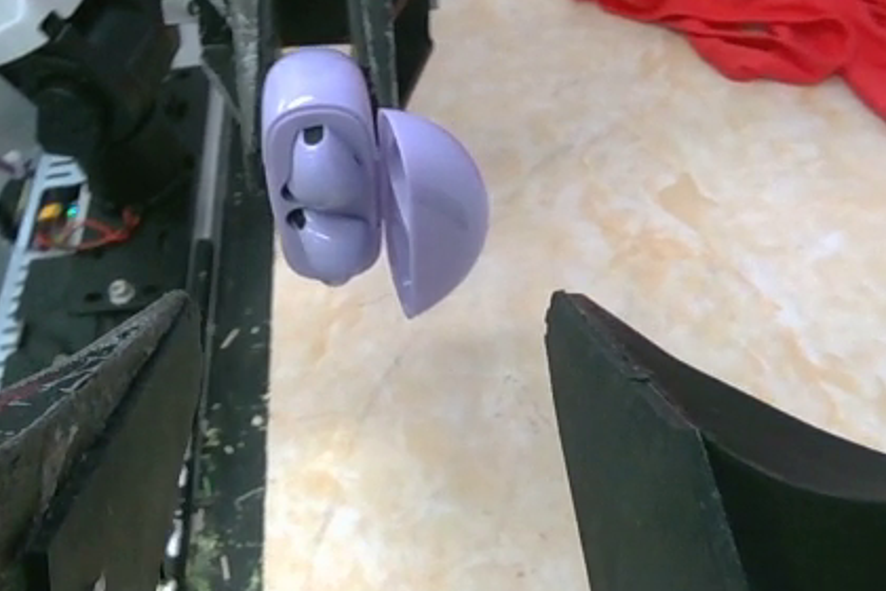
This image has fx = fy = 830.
What is the depth value of the lavender charging case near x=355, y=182 in cm? Number only.
Answer:
14.4
Are the gripper and the lavender charging case aligned to within 0.87 centimetres?
Answer:
no
